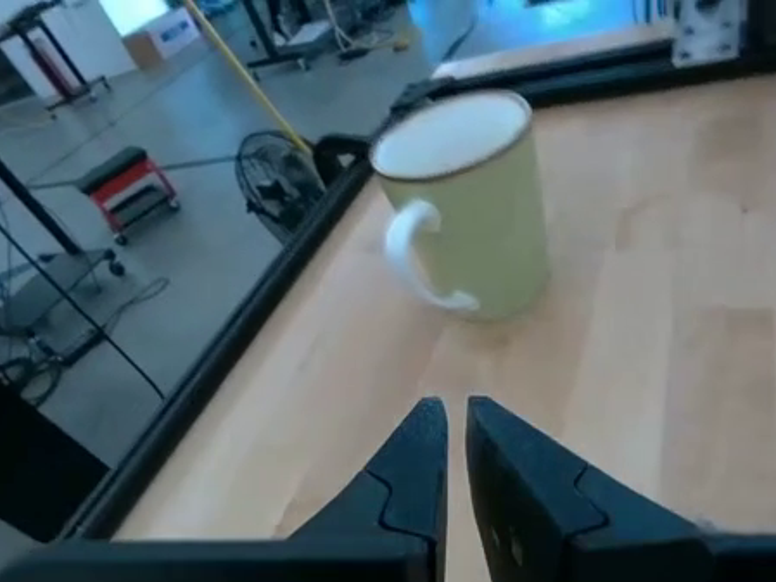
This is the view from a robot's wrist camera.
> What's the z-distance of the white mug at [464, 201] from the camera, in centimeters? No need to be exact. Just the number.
30
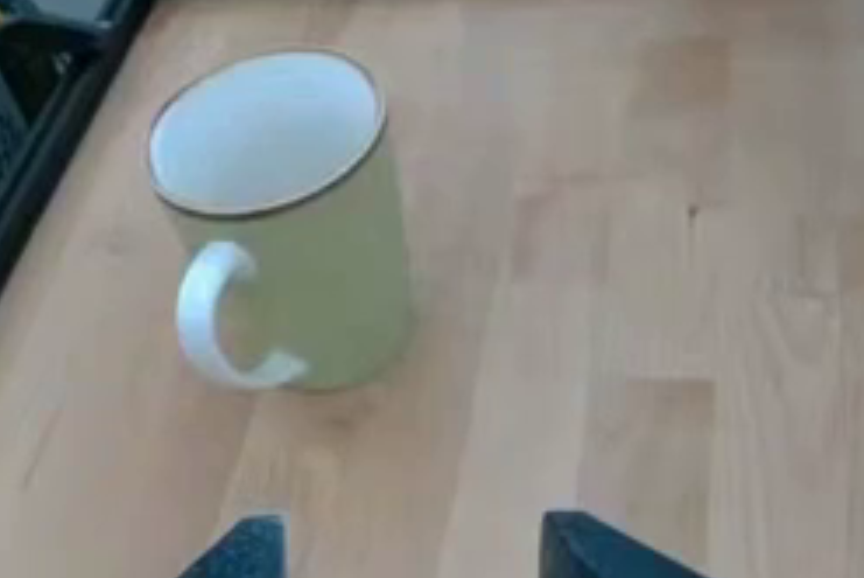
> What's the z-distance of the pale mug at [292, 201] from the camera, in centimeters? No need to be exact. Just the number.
40
